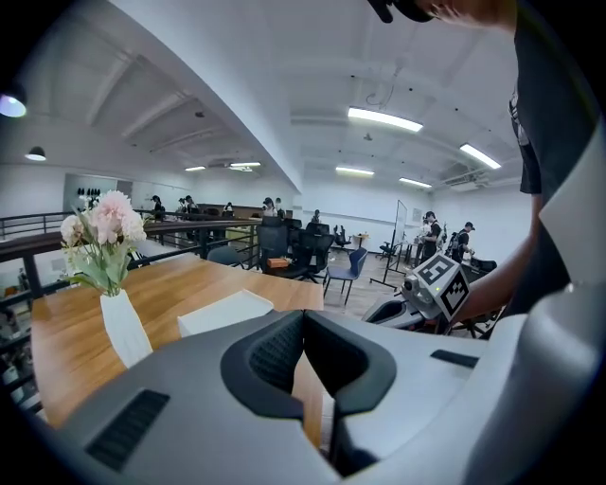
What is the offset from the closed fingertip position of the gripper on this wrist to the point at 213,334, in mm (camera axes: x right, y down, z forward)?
(-59, -2, -46)

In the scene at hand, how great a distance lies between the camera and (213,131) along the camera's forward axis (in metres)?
3.248

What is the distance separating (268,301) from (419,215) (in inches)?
306.34

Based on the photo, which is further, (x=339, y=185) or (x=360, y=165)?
(x=339, y=185)

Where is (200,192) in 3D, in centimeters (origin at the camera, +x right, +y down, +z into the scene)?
(-495.4, -236.4, 575.4)

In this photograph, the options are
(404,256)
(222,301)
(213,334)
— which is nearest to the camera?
(213,334)

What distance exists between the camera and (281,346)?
0.269 ft

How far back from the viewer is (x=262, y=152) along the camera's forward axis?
93.92 inches

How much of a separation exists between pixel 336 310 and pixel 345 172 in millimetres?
5676

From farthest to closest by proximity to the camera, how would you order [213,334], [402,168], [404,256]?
[404,256], [402,168], [213,334]

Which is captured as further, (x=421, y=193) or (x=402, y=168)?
(x=421, y=193)

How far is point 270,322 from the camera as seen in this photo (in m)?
0.085

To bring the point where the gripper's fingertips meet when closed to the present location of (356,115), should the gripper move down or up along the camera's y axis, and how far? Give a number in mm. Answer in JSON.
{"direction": "up", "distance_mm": 2233}

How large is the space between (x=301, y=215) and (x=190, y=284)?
5.700 meters

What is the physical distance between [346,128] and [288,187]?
3.302 m

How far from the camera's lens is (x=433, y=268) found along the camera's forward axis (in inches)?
7.79

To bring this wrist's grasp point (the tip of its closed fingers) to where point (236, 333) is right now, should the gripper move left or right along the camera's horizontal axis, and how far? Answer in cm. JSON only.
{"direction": "left", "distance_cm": 4.6}

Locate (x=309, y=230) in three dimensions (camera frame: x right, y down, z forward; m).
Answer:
(0.077, -0.187, 2.279)

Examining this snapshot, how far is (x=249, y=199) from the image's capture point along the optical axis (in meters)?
5.811

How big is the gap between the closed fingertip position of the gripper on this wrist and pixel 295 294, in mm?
641

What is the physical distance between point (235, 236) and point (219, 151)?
4.133m

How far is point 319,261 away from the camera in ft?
8.054

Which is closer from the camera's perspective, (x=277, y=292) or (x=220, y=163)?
(x=277, y=292)

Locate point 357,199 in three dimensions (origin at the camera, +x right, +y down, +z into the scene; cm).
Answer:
(229.4, -185.9, 584.9)

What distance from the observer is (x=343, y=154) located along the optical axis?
452.7 centimetres

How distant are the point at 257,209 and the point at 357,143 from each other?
446.7 centimetres

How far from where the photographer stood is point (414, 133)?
249.9cm
